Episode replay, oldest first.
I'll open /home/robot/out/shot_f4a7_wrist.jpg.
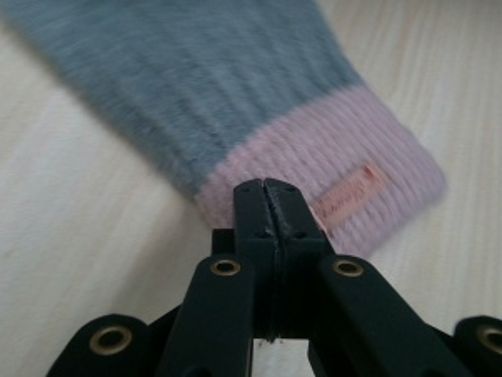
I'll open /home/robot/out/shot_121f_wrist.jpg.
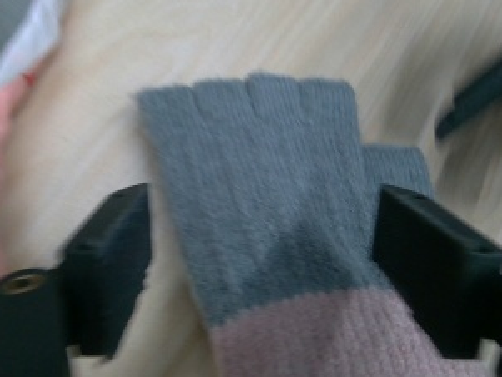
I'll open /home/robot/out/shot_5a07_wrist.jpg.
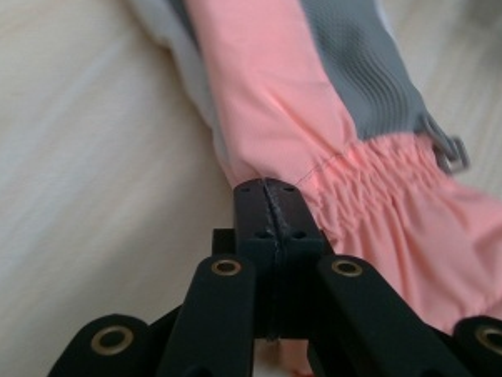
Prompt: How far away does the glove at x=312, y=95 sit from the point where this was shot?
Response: 13.7 centimetres

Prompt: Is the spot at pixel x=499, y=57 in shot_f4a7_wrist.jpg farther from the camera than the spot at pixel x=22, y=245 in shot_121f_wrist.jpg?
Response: yes

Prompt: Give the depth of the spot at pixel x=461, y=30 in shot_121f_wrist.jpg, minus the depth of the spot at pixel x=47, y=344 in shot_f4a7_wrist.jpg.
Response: 13.3 centimetres

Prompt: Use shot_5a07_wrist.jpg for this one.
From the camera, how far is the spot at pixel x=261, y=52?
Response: 13.1 centimetres

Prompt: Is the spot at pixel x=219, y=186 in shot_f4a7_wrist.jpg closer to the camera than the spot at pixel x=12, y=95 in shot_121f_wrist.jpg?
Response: yes

